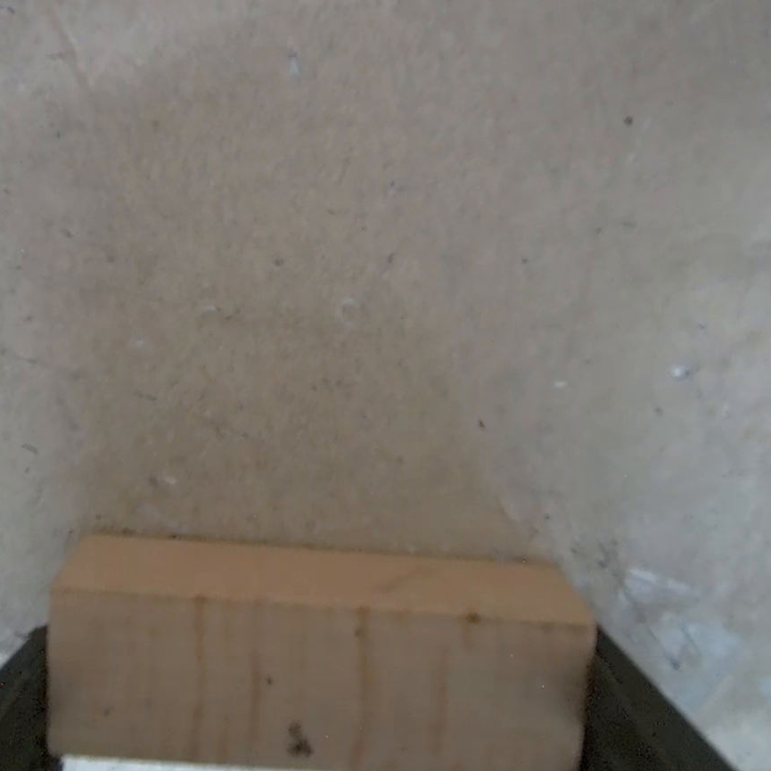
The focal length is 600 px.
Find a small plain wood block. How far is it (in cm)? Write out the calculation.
Pixel: (222, 652)
Edge pixels: (48, 642), (587, 678)
Span in the image = √((587 - 48)² + (678 - 642)²) = 540 px
Real span ≈ 7.2 cm
Distance from the camera = focal length × real span / span in the image = 600 × 7.2 / 540 = 8.0 cm
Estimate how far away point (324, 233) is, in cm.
9.2
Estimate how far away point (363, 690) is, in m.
0.080
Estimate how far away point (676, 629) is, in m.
0.097
